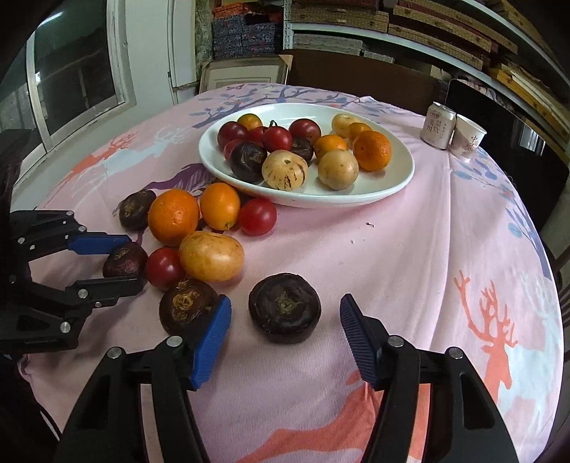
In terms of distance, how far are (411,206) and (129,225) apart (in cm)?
28.9

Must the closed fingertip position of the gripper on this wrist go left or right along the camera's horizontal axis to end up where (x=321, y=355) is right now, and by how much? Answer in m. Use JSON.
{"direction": "right", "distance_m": 0.019}

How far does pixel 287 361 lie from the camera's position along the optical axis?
4.45 inches

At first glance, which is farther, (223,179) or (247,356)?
(223,179)

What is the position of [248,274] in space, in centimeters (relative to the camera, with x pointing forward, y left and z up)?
(15.5, 2.8, -2.3)

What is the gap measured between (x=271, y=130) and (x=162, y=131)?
0.926ft

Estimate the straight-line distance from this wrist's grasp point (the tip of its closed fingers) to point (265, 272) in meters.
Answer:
0.035

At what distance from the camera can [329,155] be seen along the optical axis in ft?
0.630

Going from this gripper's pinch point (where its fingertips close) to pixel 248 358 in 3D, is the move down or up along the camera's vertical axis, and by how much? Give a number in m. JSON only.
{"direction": "down", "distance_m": 0.031}

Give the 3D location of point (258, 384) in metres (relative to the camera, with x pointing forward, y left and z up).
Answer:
(0.103, 0.016, -0.079)

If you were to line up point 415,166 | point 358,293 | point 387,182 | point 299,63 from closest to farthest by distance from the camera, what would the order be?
point 358,293 < point 387,182 < point 415,166 < point 299,63

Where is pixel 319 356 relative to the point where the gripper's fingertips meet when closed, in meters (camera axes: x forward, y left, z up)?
(-0.014, -0.018, -0.030)

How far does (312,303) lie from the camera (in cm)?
11.7

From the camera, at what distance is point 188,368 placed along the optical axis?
6.4 centimetres

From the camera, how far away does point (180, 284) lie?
0.126 meters

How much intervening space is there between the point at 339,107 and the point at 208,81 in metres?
1.245

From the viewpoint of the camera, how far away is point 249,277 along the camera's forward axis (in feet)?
0.502

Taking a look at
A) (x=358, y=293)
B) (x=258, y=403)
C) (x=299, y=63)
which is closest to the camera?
(x=258, y=403)

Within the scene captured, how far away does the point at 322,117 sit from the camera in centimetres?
31.5

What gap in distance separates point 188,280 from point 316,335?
87 mm

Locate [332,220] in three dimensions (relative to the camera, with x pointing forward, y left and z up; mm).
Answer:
(189, -40, 20)

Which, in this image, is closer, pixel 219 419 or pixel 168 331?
pixel 219 419

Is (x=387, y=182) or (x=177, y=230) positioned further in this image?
(x=387, y=182)

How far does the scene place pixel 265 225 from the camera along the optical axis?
16.9 cm

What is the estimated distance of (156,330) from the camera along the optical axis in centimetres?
12.1

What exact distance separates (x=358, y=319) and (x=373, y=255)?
0.279ft

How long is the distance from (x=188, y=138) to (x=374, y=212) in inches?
11.89
